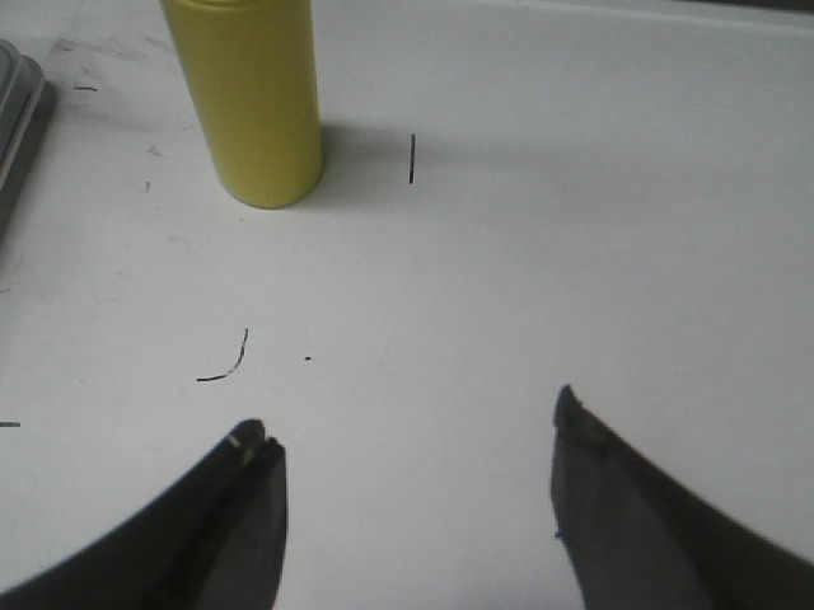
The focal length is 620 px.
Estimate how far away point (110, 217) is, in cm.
35.8
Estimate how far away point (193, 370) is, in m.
0.323
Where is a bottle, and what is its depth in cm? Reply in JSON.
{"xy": [244, 50], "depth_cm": 26.4}
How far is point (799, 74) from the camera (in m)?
0.449
